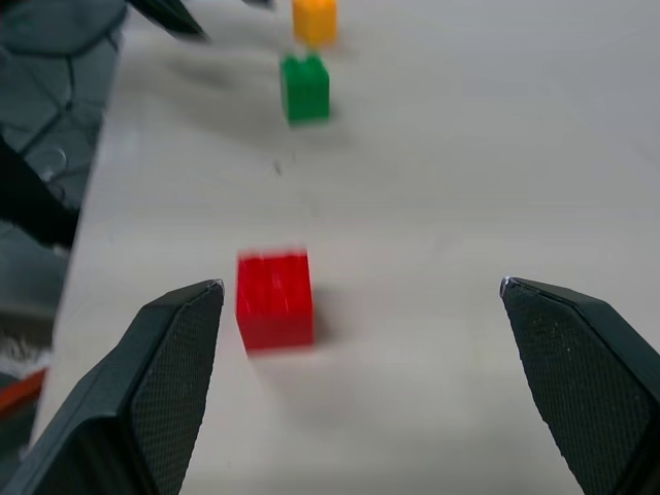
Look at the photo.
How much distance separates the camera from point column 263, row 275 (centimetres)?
approx. 16.9 cm
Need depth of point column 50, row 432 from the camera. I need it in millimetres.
approx. 54 mm
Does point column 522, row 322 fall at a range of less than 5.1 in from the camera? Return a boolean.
true
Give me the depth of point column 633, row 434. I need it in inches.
approx. 2.4 in
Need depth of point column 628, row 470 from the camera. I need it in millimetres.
approx. 61 mm
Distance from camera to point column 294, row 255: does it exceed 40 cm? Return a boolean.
false
